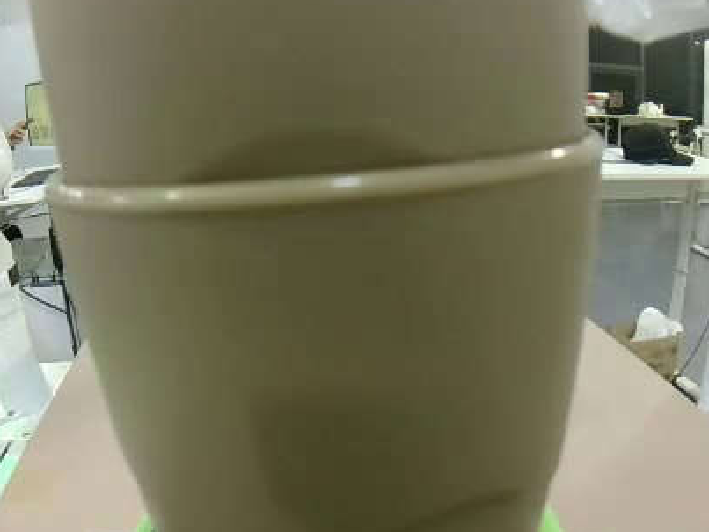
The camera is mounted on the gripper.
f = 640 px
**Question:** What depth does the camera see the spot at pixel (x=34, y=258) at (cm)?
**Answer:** The camera is separated from the spot at pixel (x=34, y=258) by 234.9 cm.

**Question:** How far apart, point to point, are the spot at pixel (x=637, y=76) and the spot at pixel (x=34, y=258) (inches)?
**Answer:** Measured point to point, the spot at pixel (x=637, y=76) and the spot at pixel (x=34, y=258) are 250.7 in apart.

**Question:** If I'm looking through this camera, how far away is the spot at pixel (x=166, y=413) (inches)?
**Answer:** The camera sees the spot at pixel (x=166, y=413) at a depth of 2.9 in.

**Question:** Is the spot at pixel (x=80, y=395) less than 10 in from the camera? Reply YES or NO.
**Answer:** NO

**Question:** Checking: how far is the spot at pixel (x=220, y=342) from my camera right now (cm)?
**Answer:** In this image, the depth of the spot at pixel (x=220, y=342) is roughly 6.8 cm.

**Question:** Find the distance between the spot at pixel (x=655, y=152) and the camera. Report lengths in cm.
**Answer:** The range from the camera to the spot at pixel (x=655, y=152) is 200.5 cm.

